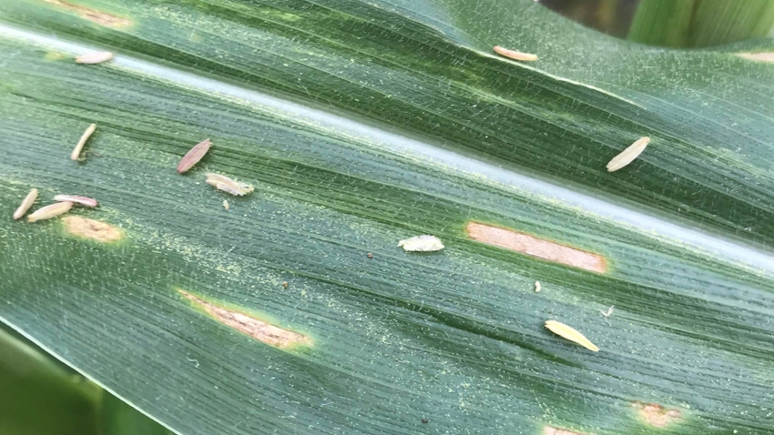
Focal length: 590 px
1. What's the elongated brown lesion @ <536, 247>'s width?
Measured across, the elongated brown lesion @ <536, 247> comes to 0.2 cm.
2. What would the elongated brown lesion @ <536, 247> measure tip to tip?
The longest side of the elongated brown lesion @ <536, 247> is approximately 1.7 cm.
